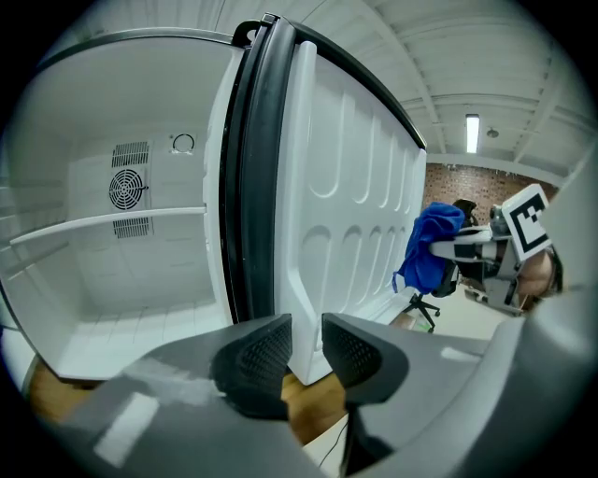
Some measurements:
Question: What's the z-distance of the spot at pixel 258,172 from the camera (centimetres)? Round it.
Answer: Somewhere near 9 cm.

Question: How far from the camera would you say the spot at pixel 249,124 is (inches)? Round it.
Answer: The depth is 3 in.

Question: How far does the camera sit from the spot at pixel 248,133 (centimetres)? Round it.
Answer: That's 8 cm.

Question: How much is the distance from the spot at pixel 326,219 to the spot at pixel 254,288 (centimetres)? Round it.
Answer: Looks like 10 cm.

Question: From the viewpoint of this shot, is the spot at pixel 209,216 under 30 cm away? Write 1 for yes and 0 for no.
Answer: 1

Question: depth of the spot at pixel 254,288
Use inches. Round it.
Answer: The spot at pixel 254,288 sits about 5 in away.

